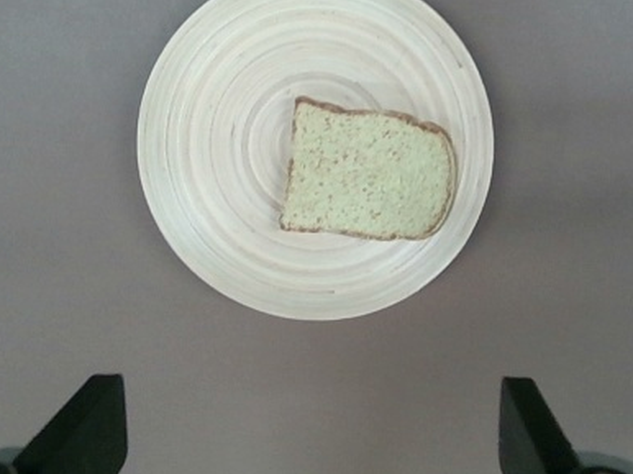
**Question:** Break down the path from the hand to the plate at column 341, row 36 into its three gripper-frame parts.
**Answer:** Right by 0.0 inches, up by 5.7 inches, forward by 15.2 inches.

